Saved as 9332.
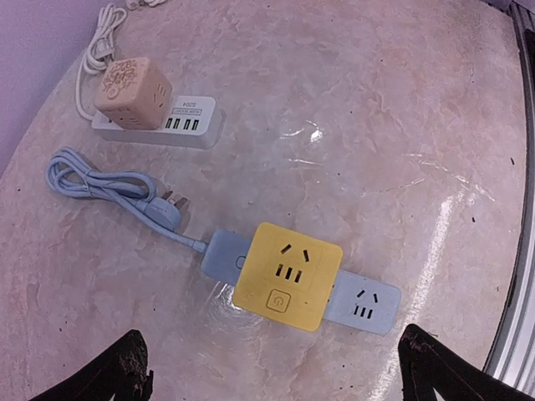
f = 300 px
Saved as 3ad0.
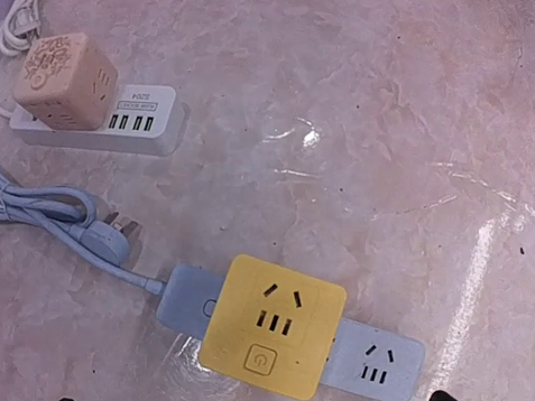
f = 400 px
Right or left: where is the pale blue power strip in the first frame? right
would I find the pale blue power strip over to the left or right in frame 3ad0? right
